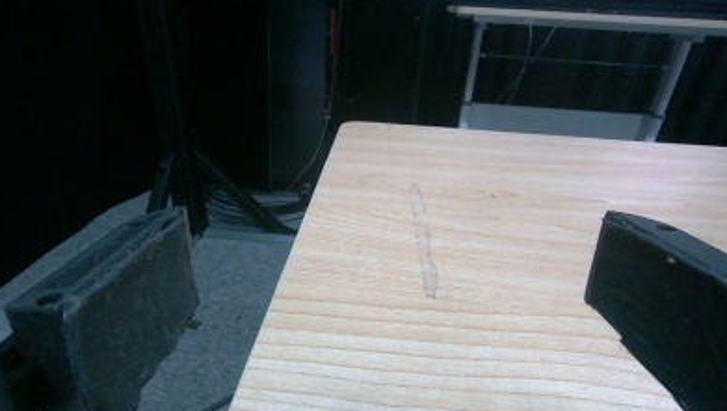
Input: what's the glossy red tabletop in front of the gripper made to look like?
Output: it's not red, it's pale wood-grain
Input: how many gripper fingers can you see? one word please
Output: two
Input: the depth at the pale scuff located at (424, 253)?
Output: Approx. 26 centimeters.
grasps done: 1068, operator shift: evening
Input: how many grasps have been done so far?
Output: 1068 grasps have been done so far.
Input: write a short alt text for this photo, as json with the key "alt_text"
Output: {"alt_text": "a light wood-grain tabletop seen between two dark gripper fingers, in a dim room"}
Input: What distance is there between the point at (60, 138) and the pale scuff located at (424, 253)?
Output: Approx. 110 centimeters.
